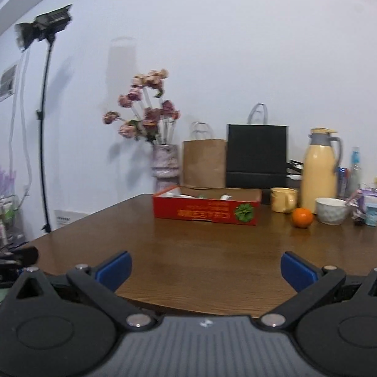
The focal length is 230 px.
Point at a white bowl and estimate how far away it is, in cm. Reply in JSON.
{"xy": [330, 211], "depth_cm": 62.8}
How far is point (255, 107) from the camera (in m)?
0.98
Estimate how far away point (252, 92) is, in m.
0.97
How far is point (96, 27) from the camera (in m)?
1.05
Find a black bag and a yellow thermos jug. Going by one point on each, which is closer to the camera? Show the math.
Black bag: at (257, 154), depth ≈ 91.6 cm
Yellow thermos jug: at (320, 168), depth ≈ 74.0 cm
Comparison: 74.0 < 91.6
Answer: yellow thermos jug
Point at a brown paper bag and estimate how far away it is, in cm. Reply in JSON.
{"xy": [205, 163], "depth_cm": 101.5}
